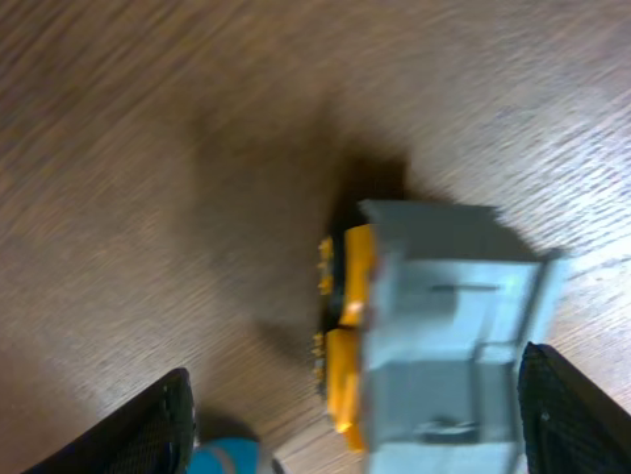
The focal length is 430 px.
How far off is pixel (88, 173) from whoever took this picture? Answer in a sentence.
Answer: The depth is 15.2 centimetres.
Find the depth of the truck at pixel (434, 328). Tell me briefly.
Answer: 10.9 centimetres or so.
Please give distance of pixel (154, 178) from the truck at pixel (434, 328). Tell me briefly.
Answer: approx 10.9 centimetres
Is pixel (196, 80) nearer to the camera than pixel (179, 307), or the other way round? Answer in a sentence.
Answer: It looks like pixel (196, 80) is nearer.
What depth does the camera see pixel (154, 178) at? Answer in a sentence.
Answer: It's roughly 15.4 centimetres from the lens.
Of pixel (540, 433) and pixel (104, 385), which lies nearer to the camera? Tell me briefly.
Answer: Pixel (540, 433), it seems.
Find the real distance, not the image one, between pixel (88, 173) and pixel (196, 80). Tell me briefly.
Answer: approx 5.2 centimetres
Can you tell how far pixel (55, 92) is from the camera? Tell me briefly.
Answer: Estimated at 14.0 centimetres.
